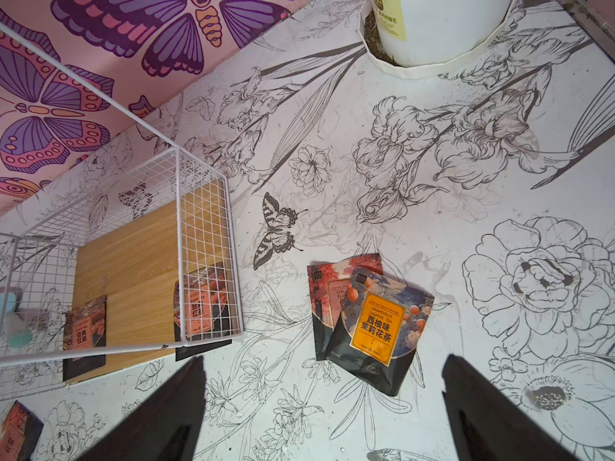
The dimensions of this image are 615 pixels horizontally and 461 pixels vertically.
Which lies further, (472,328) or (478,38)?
(478,38)

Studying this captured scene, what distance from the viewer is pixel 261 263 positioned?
0.318 metres

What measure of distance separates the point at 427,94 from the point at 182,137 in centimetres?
36.6

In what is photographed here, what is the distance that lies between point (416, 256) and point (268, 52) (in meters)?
0.353

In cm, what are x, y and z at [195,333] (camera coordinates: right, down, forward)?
(-12.7, 11.0, 30.9)

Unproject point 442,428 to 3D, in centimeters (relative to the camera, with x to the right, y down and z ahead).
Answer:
(11.3, 15.4, 21.1)

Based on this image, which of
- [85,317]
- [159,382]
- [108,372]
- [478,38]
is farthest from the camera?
[85,317]

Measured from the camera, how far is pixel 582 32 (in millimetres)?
226

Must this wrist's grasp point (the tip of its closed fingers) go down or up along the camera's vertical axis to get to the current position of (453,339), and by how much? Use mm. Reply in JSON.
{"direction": "down", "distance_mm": 40}

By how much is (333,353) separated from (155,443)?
19.8 cm

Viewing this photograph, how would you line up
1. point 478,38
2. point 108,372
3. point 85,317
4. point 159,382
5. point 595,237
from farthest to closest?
1. point 85,317
2. point 108,372
3. point 159,382
4. point 478,38
5. point 595,237

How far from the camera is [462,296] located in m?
0.225

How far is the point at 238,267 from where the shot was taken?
33.0 cm

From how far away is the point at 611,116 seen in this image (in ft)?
0.671

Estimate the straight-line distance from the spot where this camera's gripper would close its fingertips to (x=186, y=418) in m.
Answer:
0.047

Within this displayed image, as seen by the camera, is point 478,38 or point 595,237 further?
point 478,38

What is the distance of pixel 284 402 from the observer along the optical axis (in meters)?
0.271

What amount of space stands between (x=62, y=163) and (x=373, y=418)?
28.12 inches

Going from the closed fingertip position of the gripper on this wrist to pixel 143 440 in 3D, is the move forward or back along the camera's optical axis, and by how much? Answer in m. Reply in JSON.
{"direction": "back", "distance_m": 0.027}

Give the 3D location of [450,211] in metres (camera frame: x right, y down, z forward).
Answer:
(0.140, -0.017, 0.243)

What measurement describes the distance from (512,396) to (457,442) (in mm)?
146

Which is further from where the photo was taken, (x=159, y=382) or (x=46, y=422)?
(x=46, y=422)

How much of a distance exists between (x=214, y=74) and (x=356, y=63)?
244 millimetres

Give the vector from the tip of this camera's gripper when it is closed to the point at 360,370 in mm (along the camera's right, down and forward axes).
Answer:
(43, 71, 142)

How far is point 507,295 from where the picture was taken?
21.0 cm

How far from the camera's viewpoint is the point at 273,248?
31.5 cm

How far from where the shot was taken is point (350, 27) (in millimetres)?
341
